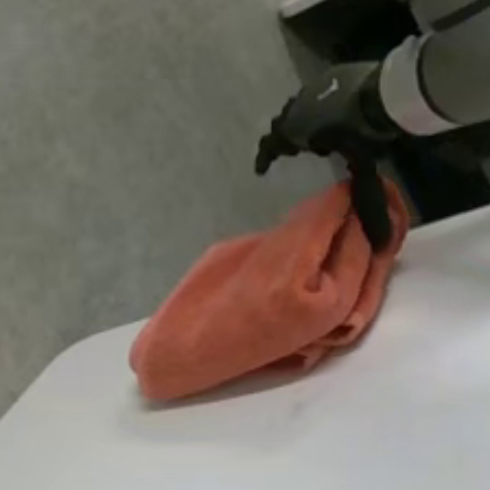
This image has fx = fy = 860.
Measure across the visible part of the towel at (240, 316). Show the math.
True span ≈ 23.3 cm
Edges: (134, 369), (403, 237)
Apparent span = √((403 - 134)² + (369 - 237)²) = 300 px
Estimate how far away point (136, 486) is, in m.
0.588
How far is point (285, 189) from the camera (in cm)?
154.0
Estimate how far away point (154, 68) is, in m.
1.303
